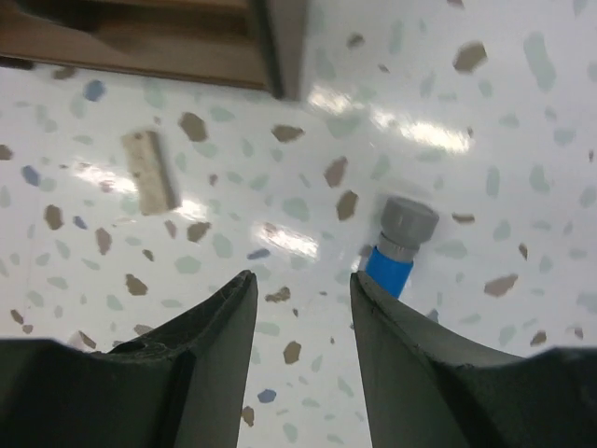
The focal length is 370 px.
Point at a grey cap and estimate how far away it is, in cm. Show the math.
Location: (409, 221)
Edges: (383, 214), (432, 233)
Span in the image = sqrt((432 - 383)**2 + (233 - 214)**2) = 53 px
Actual span ~ 3.3 cm
Depth = focal length * actual span / span in the image = 370 * 3.3 / 53 = 23.0 cm
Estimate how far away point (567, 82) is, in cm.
20.9
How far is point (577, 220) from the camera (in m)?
0.229
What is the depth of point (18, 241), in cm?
27.7
